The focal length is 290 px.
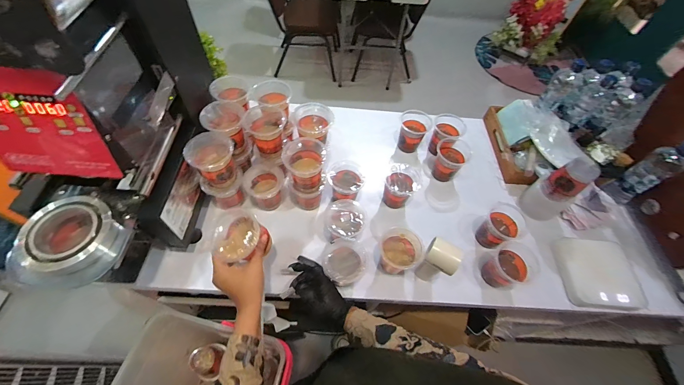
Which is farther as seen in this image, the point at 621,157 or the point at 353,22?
the point at 353,22

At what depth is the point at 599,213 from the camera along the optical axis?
74.2 centimetres

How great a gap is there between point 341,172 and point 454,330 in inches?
23.24

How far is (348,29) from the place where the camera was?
7.286ft

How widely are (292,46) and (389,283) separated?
6.952 ft

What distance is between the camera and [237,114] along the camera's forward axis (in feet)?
2.118

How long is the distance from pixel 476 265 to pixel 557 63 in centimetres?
233.6

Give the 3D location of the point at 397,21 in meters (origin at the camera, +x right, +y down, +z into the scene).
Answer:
(0.380, -1.162, 1.982)

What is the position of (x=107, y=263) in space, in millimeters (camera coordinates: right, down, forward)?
(-416, 126, 516)

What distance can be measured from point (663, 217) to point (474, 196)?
447 millimetres

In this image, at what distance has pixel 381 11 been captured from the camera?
196.9 centimetres

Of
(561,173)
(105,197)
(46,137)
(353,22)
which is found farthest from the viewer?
(353,22)

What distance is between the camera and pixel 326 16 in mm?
2182

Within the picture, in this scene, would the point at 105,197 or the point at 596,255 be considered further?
the point at 596,255

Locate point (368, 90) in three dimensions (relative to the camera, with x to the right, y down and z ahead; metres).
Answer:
(0.212, -0.825, 2.368)

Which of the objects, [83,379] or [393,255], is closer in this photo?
[393,255]

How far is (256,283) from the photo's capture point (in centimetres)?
50.4

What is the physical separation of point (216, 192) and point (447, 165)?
0.568 metres

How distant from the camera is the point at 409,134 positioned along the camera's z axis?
0.802 metres

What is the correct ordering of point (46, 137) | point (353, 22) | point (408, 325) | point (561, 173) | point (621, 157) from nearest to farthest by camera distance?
point (46, 137), point (561, 173), point (621, 157), point (408, 325), point (353, 22)

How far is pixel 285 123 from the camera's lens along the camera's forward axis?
64.4 centimetres

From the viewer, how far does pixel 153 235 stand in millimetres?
586

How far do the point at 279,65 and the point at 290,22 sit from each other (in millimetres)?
319
